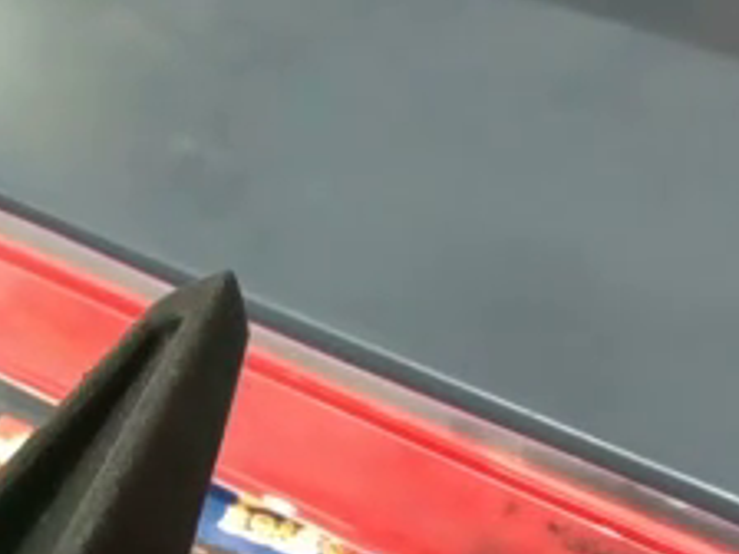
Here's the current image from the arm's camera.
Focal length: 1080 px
**Guess how far the spot at 163,255 is from the lens. Give it in centimeters. Round it.**
29 cm

**How far from the camera would you say the spot at 54,156 is, in centimeters? Round it.**
32 cm

**Would you say the spot at 123,173 sits under 70 cm away from the camera?**
yes

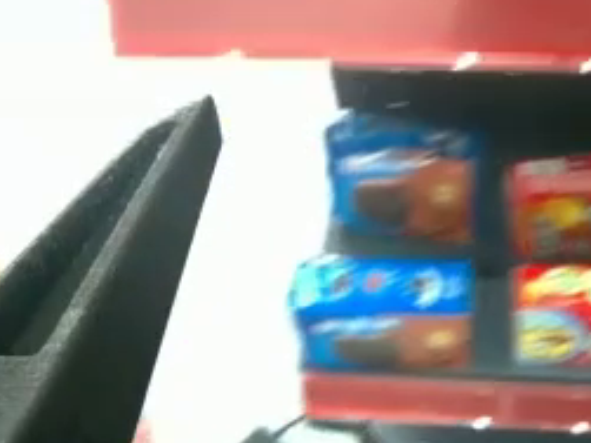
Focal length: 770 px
**Guess how far the spot at 547,15 is from the lens. Give it in centimeters. Round it.**
25 cm

**How far from the camera would you say the spot at 71,250 is, in centimeters? Round it.**
10 cm

**Would you say the spot at 568,163 sits under 100 cm away from the camera?**
yes

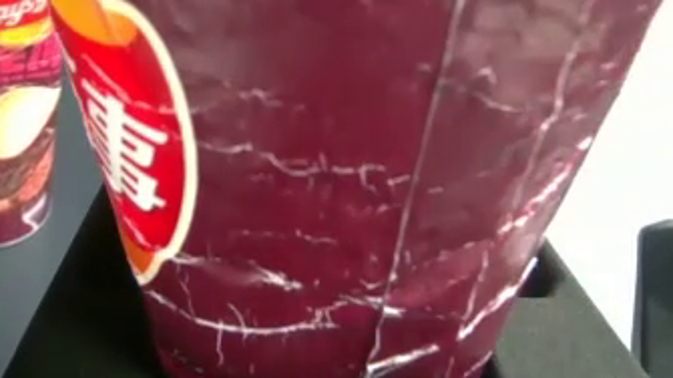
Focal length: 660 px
**Guess how far the spot at 248,77 is from the lens. Give it in centimeters. Round it.**
4 cm

**How far from the camera would you say the spot at 661,322 is, in centimeters? Round it.**
52 cm

**Would you say the spot at 256,141 sits under 2 cm away from the camera?**
no

